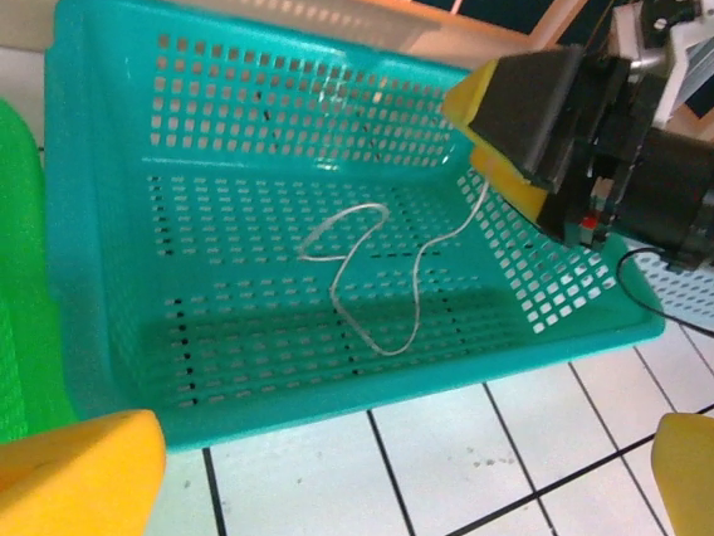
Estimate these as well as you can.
If the robot was trying to centre the teal basket @ (210, 134), did its aim overshoot to the left?
No.
Rotate the picture 90 degrees anticlockwise: which edge, bottom or top, is the teal basket @ (210, 134) now closer to?
Bottom.
